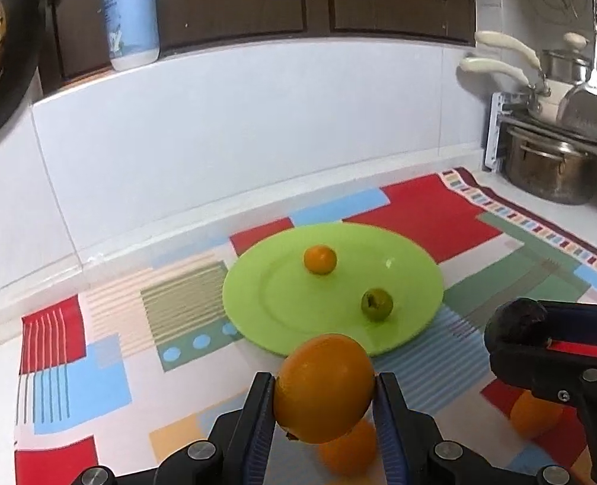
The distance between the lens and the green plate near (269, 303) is 351 mm.
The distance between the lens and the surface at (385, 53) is 468 mm.
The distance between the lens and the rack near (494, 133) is 598 mm.
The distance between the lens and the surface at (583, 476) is 155 mm.
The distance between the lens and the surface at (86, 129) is 334 mm.
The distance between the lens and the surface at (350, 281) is 373 mm.
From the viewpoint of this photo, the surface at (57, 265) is 371 mm away.
